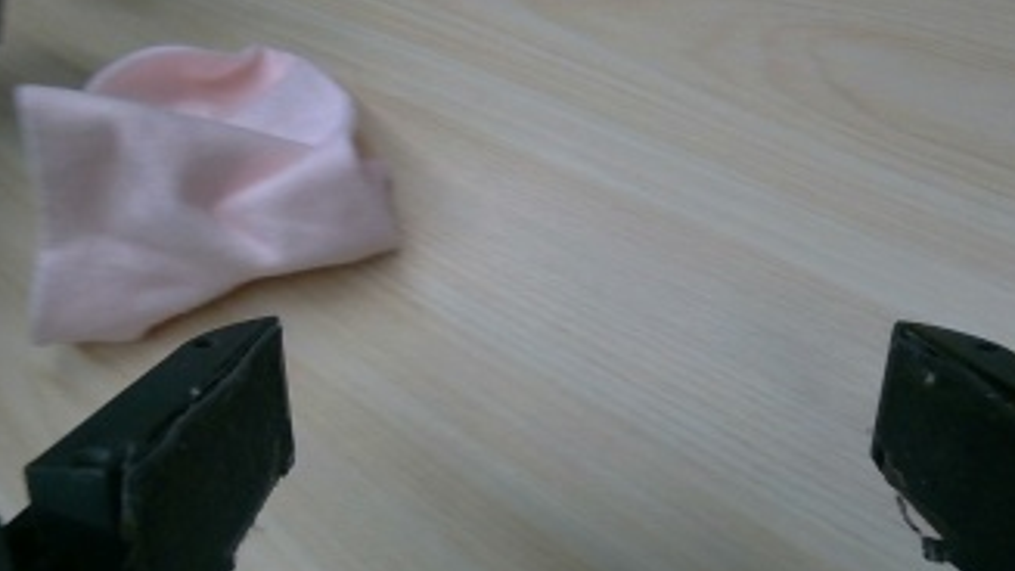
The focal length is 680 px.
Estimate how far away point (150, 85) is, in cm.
19.4
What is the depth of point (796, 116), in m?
0.177
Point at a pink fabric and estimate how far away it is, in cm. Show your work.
Location: (212, 190)
Endpoints: (42, 223), (352, 130)
Apparent size = sqrt((352 - 42)**2 + (223 - 130)**2) = 324 px
Actual size ~ 7.8 cm
Depth = focal length * actual size / apparent size = 680 * 7.8 / 324 = 16.4 cm
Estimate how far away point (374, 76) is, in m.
0.214
